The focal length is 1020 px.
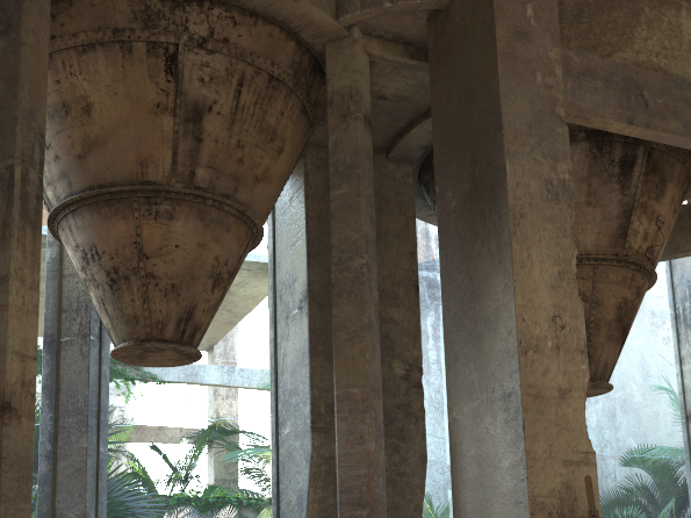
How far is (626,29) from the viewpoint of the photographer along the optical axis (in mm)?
10502

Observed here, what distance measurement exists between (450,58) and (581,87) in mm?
1510

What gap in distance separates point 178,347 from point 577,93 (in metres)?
4.36

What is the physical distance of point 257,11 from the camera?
9.20 m

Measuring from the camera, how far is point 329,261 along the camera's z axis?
1111 cm

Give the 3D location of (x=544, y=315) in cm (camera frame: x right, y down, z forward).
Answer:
(148, 42, 760)

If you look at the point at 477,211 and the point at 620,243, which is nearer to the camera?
the point at 477,211

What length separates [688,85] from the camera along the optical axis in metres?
10.4

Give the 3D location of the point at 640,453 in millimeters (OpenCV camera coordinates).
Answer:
(15394, 10074, 51931)

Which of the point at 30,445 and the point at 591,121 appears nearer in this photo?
the point at 30,445

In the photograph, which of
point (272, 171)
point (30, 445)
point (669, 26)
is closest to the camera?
point (30, 445)

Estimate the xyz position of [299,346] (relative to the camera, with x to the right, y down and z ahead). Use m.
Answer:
(-0.50, 0.94, 10.93)

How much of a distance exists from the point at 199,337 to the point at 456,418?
268 cm

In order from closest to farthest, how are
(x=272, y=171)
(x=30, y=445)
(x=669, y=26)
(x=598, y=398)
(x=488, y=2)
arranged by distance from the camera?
(x=30, y=445)
(x=488, y=2)
(x=272, y=171)
(x=669, y=26)
(x=598, y=398)

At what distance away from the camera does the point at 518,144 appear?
317 inches

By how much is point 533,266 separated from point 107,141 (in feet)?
12.5

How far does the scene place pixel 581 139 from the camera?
10723 millimetres

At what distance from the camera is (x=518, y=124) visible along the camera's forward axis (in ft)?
26.6

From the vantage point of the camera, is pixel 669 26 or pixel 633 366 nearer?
pixel 669 26

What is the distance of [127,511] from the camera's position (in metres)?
39.8

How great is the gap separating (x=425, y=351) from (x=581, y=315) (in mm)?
42365

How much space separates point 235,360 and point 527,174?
47.2 m

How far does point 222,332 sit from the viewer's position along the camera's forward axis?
176 feet
